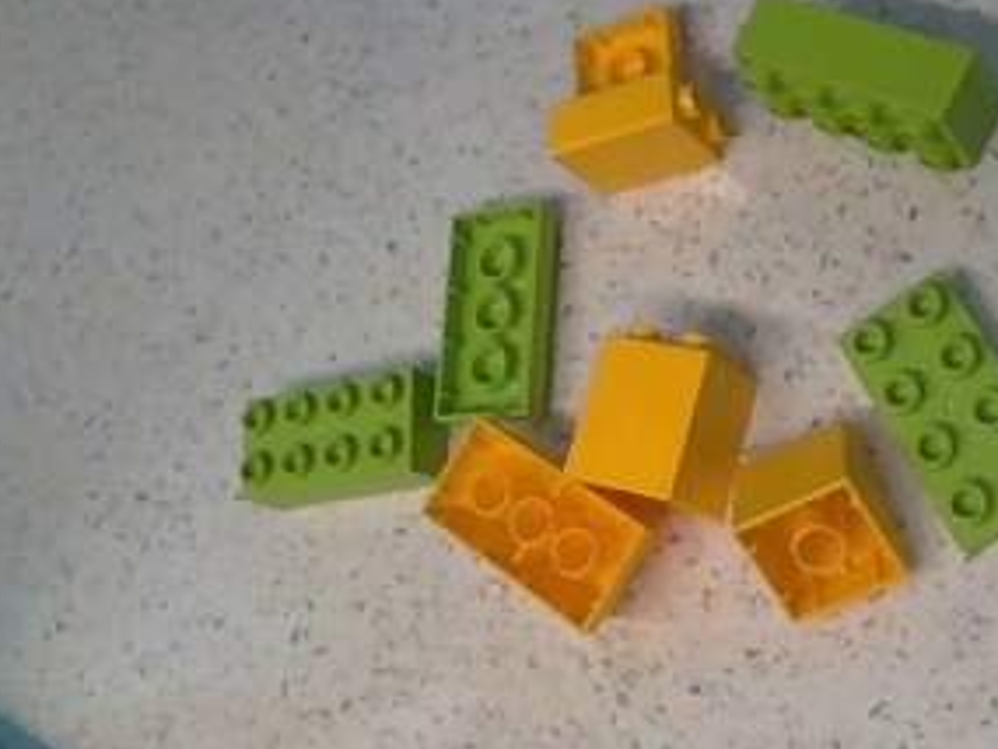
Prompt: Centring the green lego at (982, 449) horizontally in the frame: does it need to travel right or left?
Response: left

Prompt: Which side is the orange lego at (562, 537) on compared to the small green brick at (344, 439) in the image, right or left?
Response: right

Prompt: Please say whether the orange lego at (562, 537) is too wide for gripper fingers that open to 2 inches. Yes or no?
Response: No.

